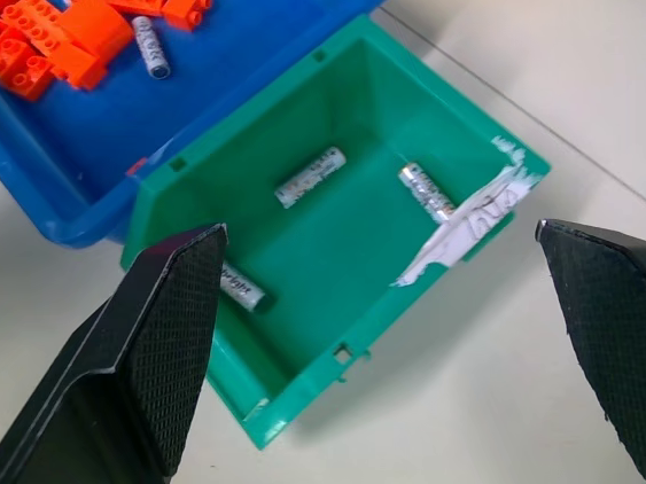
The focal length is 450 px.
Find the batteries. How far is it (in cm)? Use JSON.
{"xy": [310, 177], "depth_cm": 26.0}
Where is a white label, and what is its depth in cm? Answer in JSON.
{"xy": [469, 226], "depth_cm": 18.7}
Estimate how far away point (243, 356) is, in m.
0.20
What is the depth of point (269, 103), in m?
0.21
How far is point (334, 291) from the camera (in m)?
0.24
